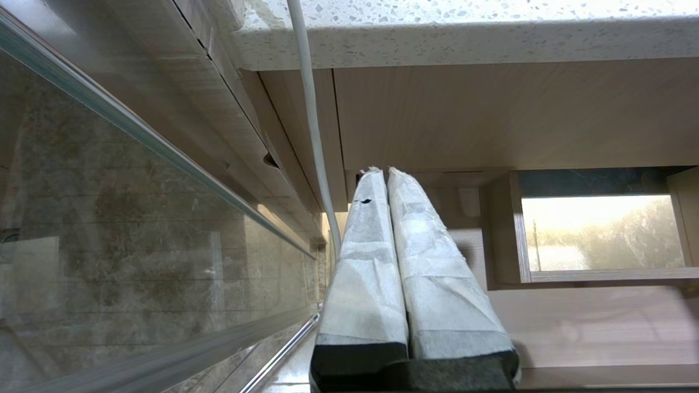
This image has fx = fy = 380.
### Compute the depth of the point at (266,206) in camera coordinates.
roughly 0.45 m

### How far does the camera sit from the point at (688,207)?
roughly 0.70 m

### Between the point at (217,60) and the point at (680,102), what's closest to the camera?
the point at (217,60)

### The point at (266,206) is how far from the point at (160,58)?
roughly 0.27 m

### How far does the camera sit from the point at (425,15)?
roughly 0.22 m

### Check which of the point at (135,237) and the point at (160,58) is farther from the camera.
the point at (135,237)

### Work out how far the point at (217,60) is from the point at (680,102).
roughly 0.40 m

